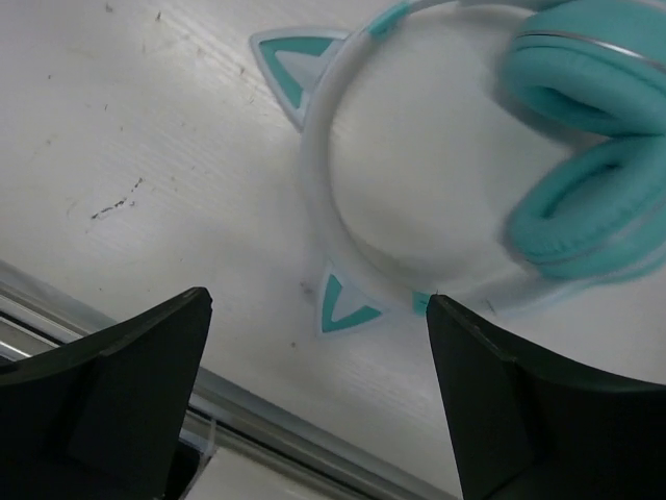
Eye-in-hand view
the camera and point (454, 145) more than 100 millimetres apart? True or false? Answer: true
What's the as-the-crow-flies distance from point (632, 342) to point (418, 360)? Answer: They're about 155 millimetres apart.
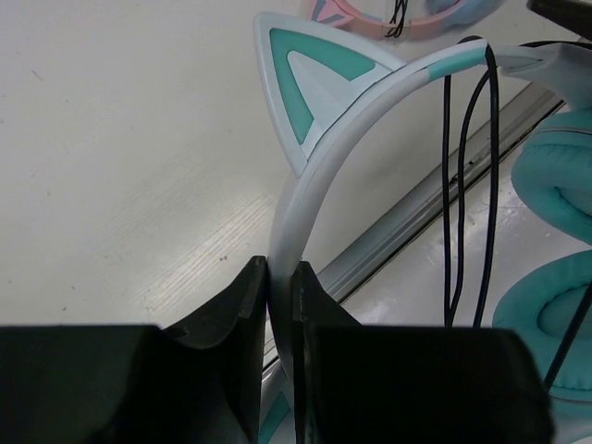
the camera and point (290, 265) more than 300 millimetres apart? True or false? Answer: false
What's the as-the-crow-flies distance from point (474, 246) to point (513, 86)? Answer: They're about 189 millimetres apart.
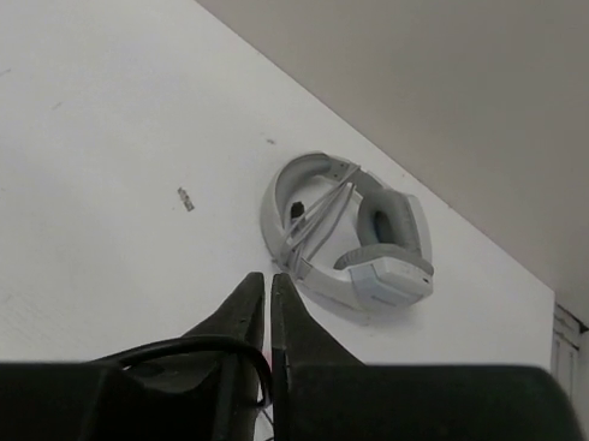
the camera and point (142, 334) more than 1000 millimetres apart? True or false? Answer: false
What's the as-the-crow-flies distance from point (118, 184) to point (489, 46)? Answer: They're about 468 millimetres apart.
